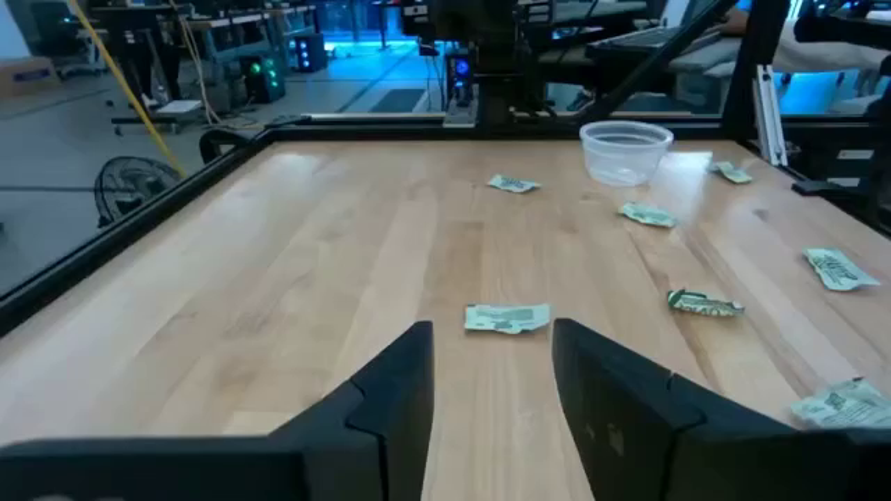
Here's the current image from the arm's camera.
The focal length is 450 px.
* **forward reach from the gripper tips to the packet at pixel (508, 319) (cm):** 19.5
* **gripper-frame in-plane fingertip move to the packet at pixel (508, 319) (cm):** 3.2 right; 9.9 down
